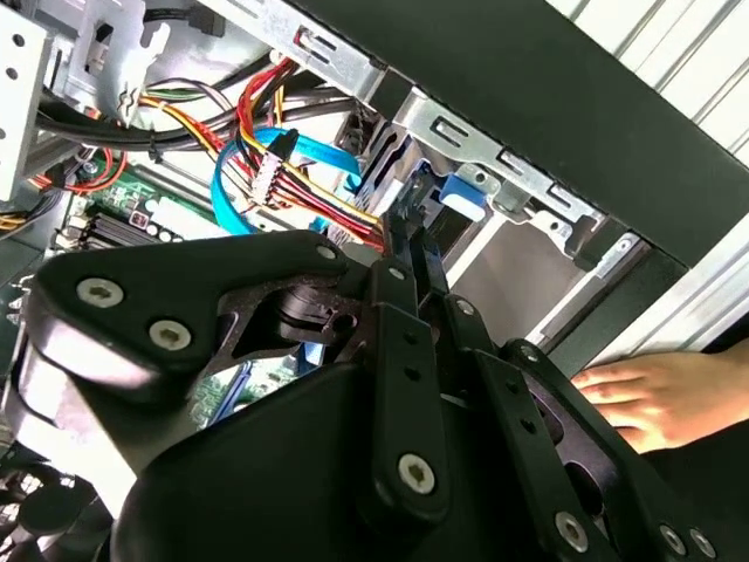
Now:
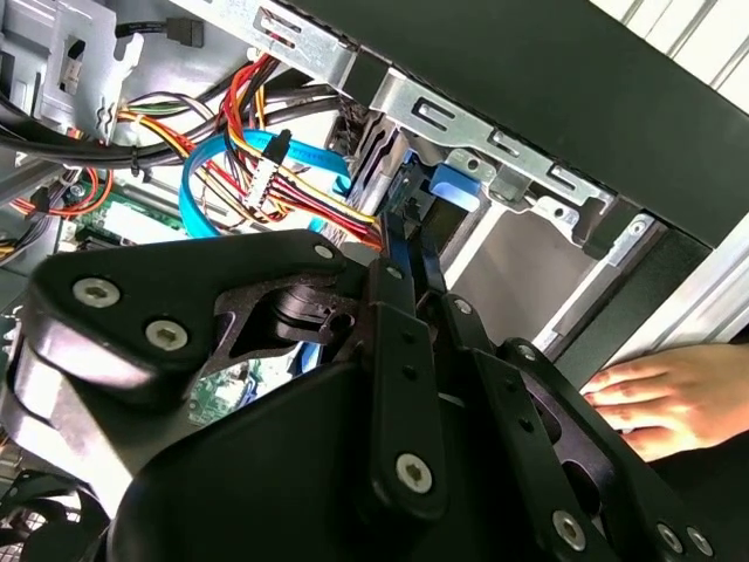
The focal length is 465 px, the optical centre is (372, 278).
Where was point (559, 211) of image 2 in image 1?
[555, 225]
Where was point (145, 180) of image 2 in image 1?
[157, 162]
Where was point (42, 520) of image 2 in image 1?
[37, 483]
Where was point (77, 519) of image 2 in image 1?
[70, 484]
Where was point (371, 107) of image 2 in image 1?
[394, 121]
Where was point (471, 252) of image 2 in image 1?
[471, 256]
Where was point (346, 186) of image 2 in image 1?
[356, 184]
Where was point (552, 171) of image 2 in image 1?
[552, 189]
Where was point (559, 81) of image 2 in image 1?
[565, 111]
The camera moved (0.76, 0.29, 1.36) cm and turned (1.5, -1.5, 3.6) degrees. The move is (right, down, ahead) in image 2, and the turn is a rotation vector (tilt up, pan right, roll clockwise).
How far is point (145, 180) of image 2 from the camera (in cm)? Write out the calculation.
In image 1: (157, 162)
Lens distortion: small
With the camera's turn undone = (157, 162) rotated by (-1.5, 1.5, -3.6) degrees = (166, 189)
Shift in x = 166 − 145 = 21 px
Pixels from centre = 166 − 372 = -206 px
Depth = (focal length × move right − pixels from centre × move ahead) ÷ shift = (465 × 0.76 − (-206) × 1.36) ÷ 21 = (353.4 − (-280.16)) ÷ 21 = 633.56 ÷ 21 = 30.2 cm
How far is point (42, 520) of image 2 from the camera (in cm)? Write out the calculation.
In image 1: (37, 483)
Lens distortion: small
With the camera's turn undone = (37, 483) rotated by (-1.5, 1.5, -3.6) degrees = (65, 514)
Shift in x = 65 − 42 = 23 px
Pixels from centre = 65 − 372 = -307 px
Depth = (focal length × move right − pixels from centre × move ahead) ÷ shift = (465 × 0.76 − (-307) × 1.36) ÷ 23 = (353.4 − (-417.52)) ÷ 23 = 770.92 ÷ 23 = 33.5 cm
